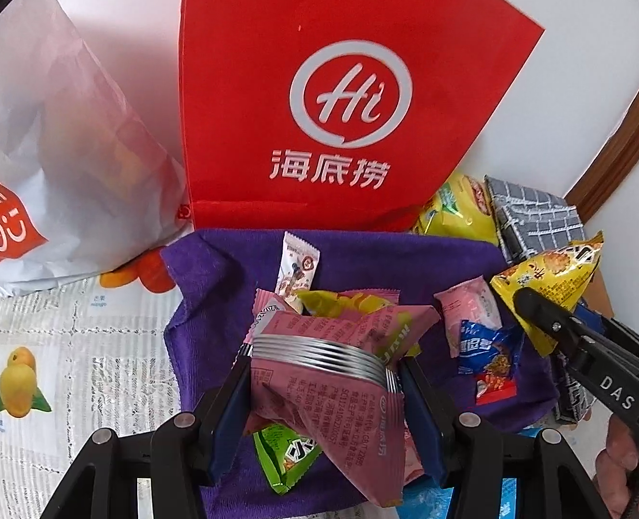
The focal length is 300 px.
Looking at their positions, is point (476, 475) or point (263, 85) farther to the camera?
point (263, 85)

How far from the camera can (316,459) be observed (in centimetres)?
17.0

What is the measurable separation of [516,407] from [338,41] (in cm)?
34.3

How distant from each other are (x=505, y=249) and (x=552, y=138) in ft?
0.786

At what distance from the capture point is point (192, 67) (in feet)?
0.451

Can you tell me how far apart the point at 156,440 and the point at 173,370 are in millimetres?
135

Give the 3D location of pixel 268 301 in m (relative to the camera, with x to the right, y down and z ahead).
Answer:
(-0.028, 0.023, 0.160)

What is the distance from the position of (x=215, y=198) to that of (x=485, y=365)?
271 mm

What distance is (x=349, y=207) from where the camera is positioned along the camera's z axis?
263 millimetres

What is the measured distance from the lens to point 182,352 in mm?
173

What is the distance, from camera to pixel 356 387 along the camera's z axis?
90mm

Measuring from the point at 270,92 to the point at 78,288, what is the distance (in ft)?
0.760

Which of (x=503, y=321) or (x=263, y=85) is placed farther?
(x=503, y=321)

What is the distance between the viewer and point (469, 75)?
160mm

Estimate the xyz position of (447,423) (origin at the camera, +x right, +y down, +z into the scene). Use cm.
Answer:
(3.5, 4.5, 6.7)

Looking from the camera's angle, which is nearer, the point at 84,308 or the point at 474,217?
the point at 84,308

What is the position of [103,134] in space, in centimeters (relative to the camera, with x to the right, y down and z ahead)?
(-14.6, -8.9, 14.9)

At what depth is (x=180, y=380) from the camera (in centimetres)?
16.7

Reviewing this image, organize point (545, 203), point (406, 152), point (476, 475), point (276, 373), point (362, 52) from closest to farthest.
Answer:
point (476, 475), point (276, 373), point (362, 52), point (406, 152), point (545, 203)

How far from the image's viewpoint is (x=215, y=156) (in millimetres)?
198

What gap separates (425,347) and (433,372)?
24 mm

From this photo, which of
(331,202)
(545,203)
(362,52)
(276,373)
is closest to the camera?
(276,373)

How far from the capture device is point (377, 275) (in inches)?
11.05
